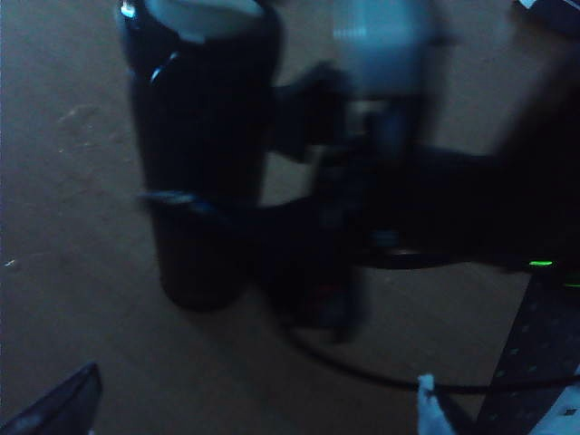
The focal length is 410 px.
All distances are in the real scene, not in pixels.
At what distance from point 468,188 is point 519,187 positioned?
21 mm

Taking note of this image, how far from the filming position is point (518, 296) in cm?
35.1

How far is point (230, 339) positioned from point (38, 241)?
16.0 cm

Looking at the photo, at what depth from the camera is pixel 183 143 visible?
169mm

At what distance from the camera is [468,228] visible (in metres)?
0.20

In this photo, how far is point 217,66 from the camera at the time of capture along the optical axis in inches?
5.81

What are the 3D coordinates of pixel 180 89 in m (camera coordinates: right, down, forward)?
(-0.043, -0.048, 0.152)

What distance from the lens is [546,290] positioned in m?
0.35

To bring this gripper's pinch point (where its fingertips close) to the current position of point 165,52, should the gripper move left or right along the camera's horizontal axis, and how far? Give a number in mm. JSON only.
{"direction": "left", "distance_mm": 38}

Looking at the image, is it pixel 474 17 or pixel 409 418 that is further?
pixel 474 17

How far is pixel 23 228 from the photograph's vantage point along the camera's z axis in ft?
1.01

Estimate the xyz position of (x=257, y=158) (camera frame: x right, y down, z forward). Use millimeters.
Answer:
(-18, -28, 190)

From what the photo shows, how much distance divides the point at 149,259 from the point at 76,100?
0.641 ft

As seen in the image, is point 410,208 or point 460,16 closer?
point 410,208

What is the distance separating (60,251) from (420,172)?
0.26 metres

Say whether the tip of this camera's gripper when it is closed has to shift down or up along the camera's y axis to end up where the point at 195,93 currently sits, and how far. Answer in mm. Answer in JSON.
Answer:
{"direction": "up", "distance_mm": 84}

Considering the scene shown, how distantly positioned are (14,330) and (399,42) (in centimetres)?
28.5

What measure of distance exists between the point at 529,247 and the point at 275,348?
0.17 metres

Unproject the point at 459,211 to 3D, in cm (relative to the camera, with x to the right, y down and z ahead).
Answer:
(7.5, -0.3, 19.1)

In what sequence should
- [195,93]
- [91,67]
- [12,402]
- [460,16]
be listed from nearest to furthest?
[195,93]
[12,402]
[91,67]
[460,16]

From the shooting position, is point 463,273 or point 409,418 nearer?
point 409,418

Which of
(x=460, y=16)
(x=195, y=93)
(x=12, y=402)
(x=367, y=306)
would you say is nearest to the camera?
(x=195, y=93)

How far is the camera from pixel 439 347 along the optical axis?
31.0 cm

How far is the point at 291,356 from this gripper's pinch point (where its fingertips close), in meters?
0.20

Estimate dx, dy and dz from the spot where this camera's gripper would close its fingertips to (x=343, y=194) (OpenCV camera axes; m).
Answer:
(0.029, -0.049, 0.088)

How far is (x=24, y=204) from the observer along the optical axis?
321 millimetres

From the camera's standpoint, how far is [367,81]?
0.14 metres
